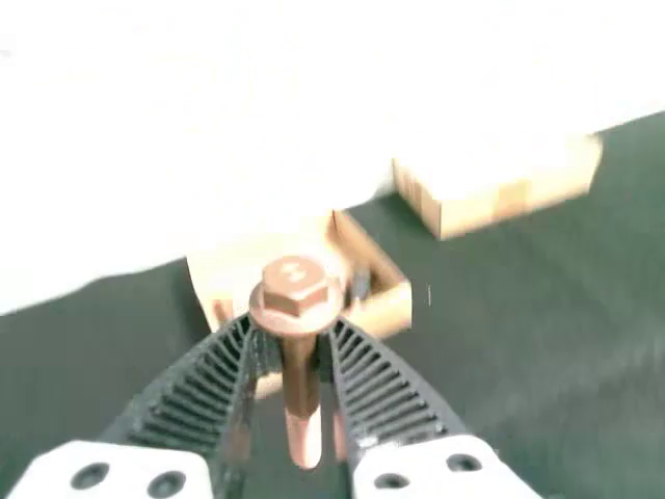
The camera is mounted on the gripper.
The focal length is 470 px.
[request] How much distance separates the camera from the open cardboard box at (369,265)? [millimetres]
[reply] Around 415 mm
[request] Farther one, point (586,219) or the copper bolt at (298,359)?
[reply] Point (586,219)
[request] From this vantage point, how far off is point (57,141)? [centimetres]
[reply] Around 38.0 cm
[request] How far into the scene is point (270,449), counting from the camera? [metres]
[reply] Around 0.326 m
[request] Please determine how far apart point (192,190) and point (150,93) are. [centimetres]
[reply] Around 10.2 cm
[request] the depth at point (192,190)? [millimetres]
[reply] Around 456 mm
